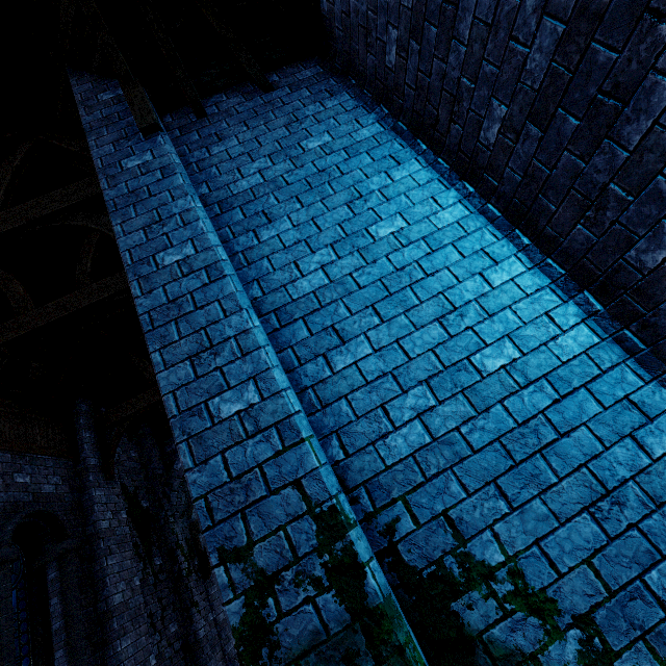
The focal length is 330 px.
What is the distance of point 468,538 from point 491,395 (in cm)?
94

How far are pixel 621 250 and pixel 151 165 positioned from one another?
4.23 metres

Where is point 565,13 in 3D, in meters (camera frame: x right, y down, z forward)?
(1.38, -1.90, 1.98)

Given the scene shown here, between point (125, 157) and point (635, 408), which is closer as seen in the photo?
point (635, 408)

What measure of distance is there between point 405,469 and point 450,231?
2157 millimetres

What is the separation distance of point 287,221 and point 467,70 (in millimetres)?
1982

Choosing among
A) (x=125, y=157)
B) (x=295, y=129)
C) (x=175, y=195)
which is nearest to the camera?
(x=175, y=195)

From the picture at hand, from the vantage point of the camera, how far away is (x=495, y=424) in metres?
2.34

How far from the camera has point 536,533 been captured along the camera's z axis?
2.04m

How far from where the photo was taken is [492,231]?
308 centimetres

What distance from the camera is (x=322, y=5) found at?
422 cm

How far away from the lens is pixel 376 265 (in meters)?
3.02

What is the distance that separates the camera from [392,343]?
2670 millimetres

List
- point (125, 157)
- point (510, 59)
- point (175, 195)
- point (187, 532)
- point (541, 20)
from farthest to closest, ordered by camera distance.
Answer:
point (187, 532), point (125, 157), point (175, 195), point (510, 59), point (541, 20)

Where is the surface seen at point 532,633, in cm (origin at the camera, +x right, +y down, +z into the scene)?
(110, 166, 184)

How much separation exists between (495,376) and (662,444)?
1.08 m

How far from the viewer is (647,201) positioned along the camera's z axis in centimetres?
204

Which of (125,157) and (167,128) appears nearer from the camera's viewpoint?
(125,157)

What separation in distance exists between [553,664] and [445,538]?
744 millimetres

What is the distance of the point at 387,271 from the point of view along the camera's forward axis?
299 centimetres

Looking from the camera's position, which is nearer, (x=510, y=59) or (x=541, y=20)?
(x=541, y=20)

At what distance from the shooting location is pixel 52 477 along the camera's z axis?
709cm

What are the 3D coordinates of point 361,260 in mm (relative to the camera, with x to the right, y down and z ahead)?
(263, -665, 3061)
